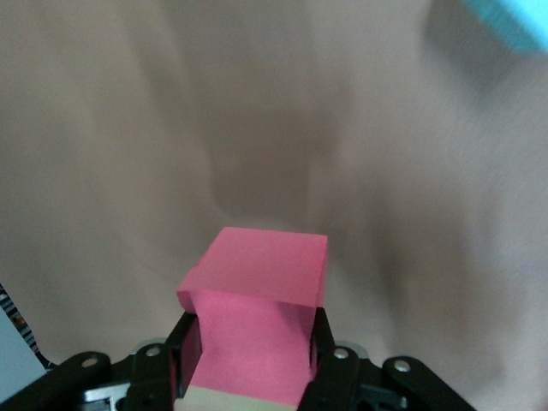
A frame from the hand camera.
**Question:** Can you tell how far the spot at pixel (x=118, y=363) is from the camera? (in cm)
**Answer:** 12

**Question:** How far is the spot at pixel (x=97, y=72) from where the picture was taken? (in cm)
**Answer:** 26

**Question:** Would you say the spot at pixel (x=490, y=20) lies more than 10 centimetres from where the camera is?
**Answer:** yep

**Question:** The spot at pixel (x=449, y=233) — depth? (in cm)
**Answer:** 24

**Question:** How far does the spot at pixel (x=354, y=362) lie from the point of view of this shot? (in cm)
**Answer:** 11

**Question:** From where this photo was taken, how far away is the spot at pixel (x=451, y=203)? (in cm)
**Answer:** 23

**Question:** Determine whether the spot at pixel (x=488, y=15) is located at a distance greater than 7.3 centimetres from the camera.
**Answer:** yep

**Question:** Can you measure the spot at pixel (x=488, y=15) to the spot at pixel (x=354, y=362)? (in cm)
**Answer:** 19

